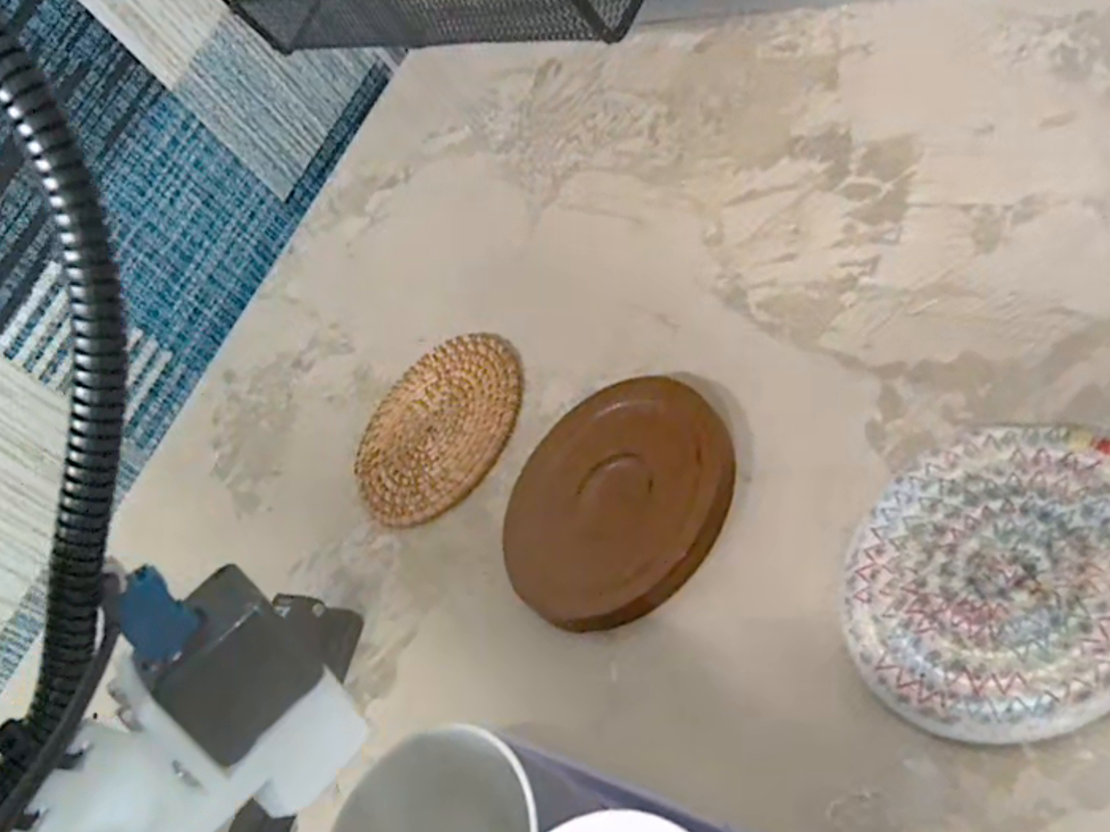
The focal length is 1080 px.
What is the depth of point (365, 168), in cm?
75.1
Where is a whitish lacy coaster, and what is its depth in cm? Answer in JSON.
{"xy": [1015, 582], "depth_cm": 33.6}
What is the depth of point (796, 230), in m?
0.473
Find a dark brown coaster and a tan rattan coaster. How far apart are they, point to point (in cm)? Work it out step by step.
Dark brown coaster: pixel (616, 503), depth ~ 45.4 cm
Tan rattan coaster: pixel (436, 428), depth ~ 55.3 cm
Gap in the image plane ~ 9.6 cm
Depth gap = 55.3 - 45.4 = 9.9 cm
Distance = sqrt(gap in the image plane**2 + depth gap**2) = sqrt(9.6**2 + 9.9**2) = 13.8 cm
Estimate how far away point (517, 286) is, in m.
0.576
